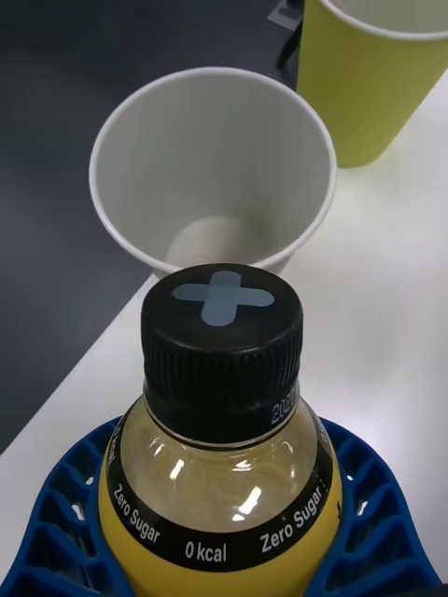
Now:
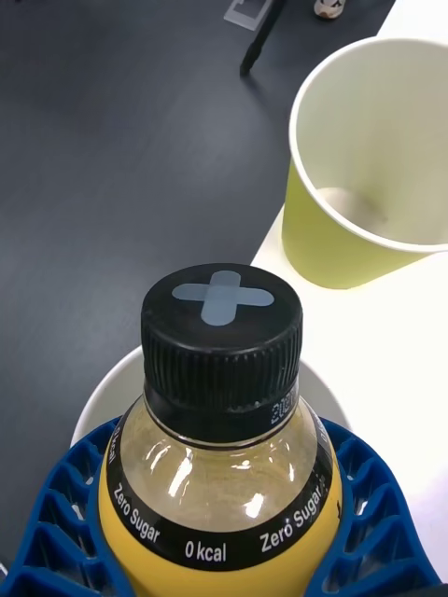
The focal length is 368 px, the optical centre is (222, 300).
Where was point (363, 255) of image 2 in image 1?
[357, 65]
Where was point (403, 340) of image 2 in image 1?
[395, 214]
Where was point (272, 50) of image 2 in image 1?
hidden
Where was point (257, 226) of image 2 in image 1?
hidden
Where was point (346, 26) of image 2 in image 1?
hidden
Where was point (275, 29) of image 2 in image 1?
hidden
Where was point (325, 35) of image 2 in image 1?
hidden
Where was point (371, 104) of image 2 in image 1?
out of view
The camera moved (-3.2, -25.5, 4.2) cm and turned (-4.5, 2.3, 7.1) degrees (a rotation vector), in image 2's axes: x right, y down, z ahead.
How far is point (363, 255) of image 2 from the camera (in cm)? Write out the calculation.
Same point in image 1: (357, 65)
Lens distortion: small
Without the rotation = (357, 65) rotated by (4.5, -2.3, -7.1) degrees = (315, 10)
Shift in y = 10 - 255 = -245 px
Pixels from centre = 10 - 300 = -290 px
Depth = (focal length * move down - pixels from centre * move ahead) / shift = (368 * (-25.5) - (-290) * 4.2) / (-245) = (-9384 - (-1218)) / (-245) = -8166 / (-245) = 33.3 cm
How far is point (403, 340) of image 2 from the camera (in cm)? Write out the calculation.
Same point in image 1: (395, 214)
Lens distortion: small
Without the rotation = (395, 214) rotated by (4.5, -2.3, -7.1) degrees = (367, 165)
Shift in y = 165 - 340 = -175 px
Pixels from centre = 165 - 300 = -135 px
Depth = (focal length * move down - pixels from centre * move ahead) / shift = (368 * (-25.5) - (-135) * 4.2) / (-175) = (-9384 - (-567)) / (-175) = -8817 / (-175) = 50.4 cm
